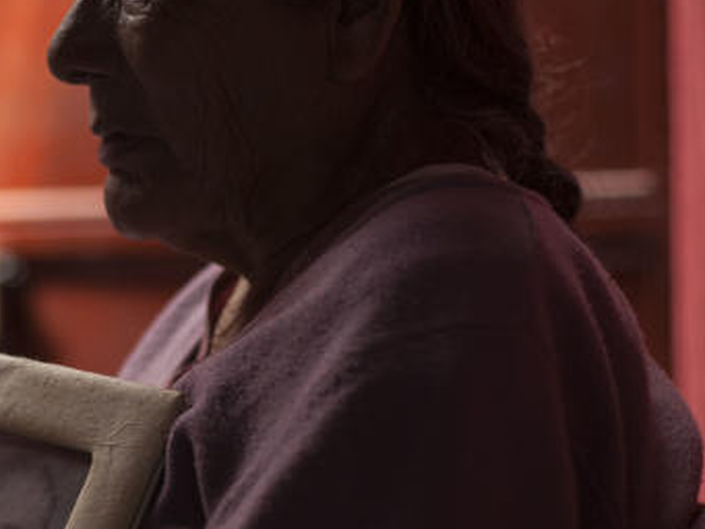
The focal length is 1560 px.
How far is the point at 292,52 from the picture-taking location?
880 mm

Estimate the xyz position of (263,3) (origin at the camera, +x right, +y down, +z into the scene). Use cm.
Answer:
(-5, -14, 87)

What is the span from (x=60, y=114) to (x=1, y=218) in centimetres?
16

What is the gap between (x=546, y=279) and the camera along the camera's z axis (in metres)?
0.79

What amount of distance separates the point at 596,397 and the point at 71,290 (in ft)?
4.31

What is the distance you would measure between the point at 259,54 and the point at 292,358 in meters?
0.19

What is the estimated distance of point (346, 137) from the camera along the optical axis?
3.00 feet

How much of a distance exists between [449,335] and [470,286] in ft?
0.10

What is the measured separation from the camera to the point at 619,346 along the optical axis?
836 mm

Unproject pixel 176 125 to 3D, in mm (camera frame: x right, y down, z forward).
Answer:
(-101, -80, 892)

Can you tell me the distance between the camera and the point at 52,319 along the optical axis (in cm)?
202

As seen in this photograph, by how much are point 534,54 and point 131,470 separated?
37cm

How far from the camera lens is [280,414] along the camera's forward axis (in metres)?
0.77

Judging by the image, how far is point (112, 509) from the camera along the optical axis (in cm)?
81

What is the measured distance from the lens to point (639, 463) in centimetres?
85

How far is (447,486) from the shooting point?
71cm

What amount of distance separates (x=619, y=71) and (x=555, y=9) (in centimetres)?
11

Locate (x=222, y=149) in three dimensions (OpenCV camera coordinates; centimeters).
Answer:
(-7, -7, 90)
